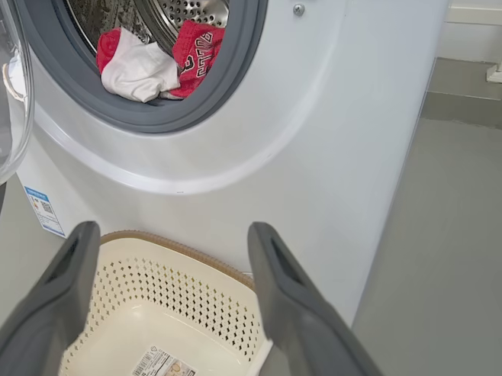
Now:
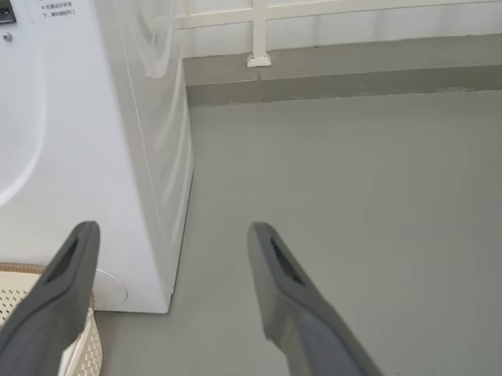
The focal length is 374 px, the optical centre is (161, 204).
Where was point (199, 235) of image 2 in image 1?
[387, 272]
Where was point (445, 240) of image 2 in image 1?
out of view
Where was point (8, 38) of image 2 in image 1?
[299, 11]
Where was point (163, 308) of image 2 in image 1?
hidden
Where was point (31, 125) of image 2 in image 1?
[279, 115]
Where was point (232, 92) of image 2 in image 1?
[455, 107]
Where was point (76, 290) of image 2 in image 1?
on the gripper
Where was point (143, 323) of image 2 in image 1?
hidden
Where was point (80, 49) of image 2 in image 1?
[400, 41]
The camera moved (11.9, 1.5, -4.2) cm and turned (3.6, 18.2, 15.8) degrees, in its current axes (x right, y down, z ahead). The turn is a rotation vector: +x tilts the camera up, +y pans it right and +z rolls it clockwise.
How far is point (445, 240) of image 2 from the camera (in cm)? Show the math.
In image 1: out of view, so can't triangulate
Depth by eye ≈ 65.8 cm
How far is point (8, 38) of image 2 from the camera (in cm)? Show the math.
In image 1: (299, 11)
Lens distortion: small
Corrected for the turn = (299, 11) rotated by (-3.6, -18.2, -15.8) degrees = (124, 35)
Shift in x = 124 - 8 = 116 px
Pixels from centre = 124 - 161 = -37 px
Depth = (focal length * move right - pixels from centre * move ahead) / shift = (374 * 11.9 - (-37) * (-4.2)) / 116 = (4450.6 - 155.4) / 116 = 4295.2 / 116 = 37.0 cm
